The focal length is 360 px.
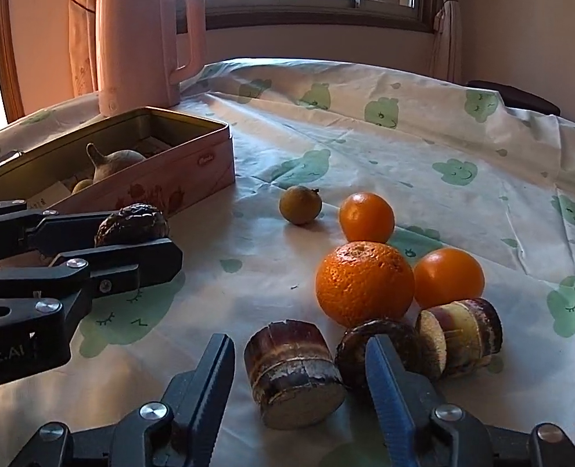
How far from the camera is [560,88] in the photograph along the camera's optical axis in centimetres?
166.9

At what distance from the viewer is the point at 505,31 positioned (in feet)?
5.91

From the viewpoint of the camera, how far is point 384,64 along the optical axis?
1.84 metres

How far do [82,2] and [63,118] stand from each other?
65.0cm

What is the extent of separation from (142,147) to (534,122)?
446 mm

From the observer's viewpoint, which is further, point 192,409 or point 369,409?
point 369,409

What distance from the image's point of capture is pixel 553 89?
5.611 ft

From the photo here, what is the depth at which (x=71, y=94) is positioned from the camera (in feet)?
3.15

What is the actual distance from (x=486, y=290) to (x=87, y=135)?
366 mm

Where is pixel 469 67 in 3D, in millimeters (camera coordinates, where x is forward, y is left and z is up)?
(2133, -1294, 1219)

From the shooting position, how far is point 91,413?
12.3cm

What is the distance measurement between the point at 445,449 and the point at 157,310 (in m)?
0.15

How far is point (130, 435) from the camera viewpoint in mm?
65

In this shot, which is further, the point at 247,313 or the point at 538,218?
the point at 538,218

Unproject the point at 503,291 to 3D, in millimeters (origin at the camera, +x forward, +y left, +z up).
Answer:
(180, -127, -33)

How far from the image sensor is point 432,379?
0.13 meters

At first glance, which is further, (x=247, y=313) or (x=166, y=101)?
(x=166, y=101)
